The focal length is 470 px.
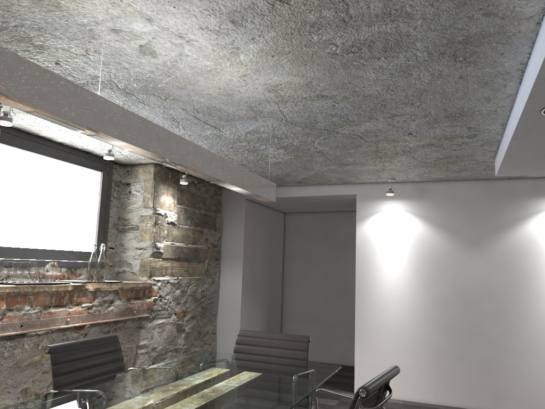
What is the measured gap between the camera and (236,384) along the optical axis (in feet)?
6.92

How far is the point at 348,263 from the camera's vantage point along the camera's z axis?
6.32 meters

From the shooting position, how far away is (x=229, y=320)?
5.34 metres

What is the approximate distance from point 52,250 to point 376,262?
3.02m

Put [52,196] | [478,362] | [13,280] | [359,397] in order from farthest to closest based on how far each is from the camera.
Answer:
[478,362] > [52,196] > [13,280] > [359,397]

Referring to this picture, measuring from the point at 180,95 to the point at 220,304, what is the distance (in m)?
3.32

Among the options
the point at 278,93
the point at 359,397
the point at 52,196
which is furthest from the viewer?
the point at 52,196

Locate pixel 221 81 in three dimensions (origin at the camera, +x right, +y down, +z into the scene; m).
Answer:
(-0.26, -0.62, 2.37)

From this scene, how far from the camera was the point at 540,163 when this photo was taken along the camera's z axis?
327cm

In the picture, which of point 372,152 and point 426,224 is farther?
point 426,224

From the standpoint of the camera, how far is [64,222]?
3.80 meters

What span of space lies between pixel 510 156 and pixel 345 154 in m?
1.20

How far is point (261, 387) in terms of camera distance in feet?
6.78

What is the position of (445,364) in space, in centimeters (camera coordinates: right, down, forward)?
(164, 152, 449)

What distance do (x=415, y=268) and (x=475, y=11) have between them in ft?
11.1

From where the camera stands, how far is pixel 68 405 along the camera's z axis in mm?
1726

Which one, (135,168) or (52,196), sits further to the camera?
(135,168)

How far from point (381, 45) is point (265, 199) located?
3.77 feet

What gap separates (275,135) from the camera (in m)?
3.31

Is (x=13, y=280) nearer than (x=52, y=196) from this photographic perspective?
Yes

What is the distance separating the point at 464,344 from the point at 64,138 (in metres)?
3.94

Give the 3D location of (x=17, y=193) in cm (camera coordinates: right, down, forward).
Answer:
(-183, -8, 340)

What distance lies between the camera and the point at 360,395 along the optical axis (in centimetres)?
162
